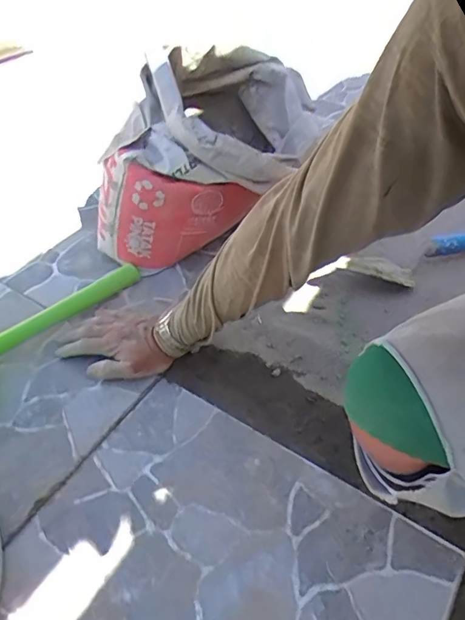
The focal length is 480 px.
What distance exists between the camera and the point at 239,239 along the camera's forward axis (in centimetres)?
48.4

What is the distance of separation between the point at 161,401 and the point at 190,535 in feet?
0.56

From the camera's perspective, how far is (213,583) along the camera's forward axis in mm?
479

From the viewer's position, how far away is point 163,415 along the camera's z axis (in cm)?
61.1

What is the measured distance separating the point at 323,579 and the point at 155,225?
1.666ft

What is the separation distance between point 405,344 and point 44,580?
42.5cm

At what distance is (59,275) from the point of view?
78.9 centimetres

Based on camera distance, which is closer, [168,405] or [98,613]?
[98,613]

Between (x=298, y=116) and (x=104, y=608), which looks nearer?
(x=104, y=608)

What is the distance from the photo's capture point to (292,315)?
71.9 centimetres

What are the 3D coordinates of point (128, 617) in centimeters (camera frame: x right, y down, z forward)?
(-10.0, 29.6, 46.4)

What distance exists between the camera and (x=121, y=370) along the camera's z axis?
0.64m

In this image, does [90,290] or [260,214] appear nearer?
[260,214]

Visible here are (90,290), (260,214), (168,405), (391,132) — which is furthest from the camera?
(90,290)

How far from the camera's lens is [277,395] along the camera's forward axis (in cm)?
63.7

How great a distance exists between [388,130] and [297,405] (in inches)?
15.75

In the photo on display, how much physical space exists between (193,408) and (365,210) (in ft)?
1.17

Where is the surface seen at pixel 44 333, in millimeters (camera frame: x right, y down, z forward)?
(-271, 34, 691)

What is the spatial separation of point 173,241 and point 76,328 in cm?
19.7

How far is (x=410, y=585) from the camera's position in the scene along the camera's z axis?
476 millimetres

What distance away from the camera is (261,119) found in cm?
82.2

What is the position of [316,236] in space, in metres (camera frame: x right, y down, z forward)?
(0.069, -0.060, 0.396)

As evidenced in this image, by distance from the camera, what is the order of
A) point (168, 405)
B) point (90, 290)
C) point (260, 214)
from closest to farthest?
point (260, 214), point (168, 405), point (90, 290)
